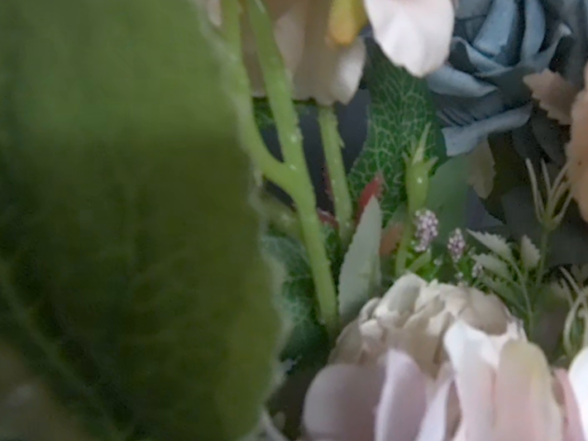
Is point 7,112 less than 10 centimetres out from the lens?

yes

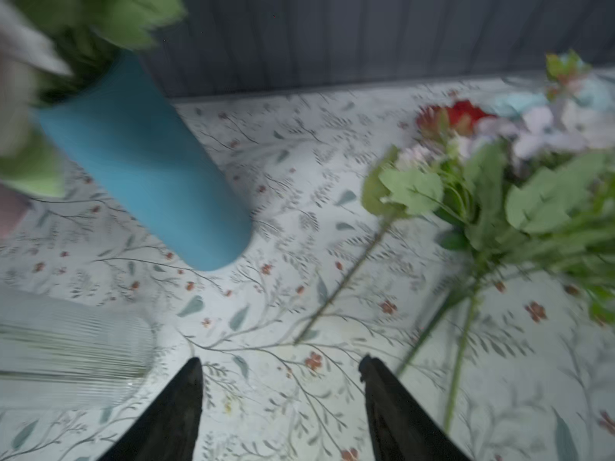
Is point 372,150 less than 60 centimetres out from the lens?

yes

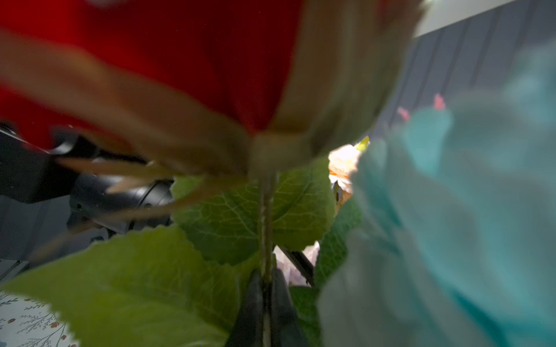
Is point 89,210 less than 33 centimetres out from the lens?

yes

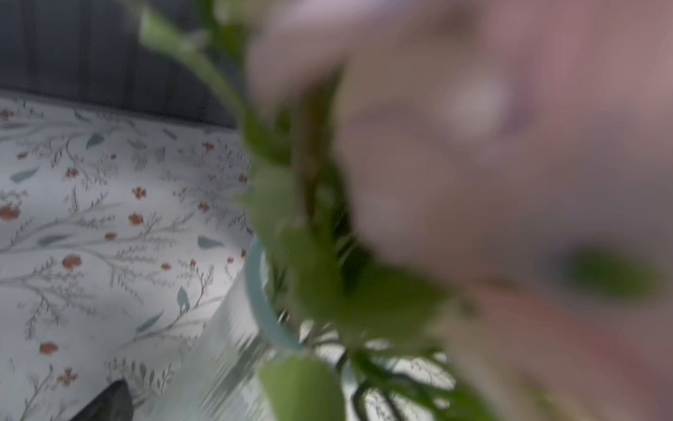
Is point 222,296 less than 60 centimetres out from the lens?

yes

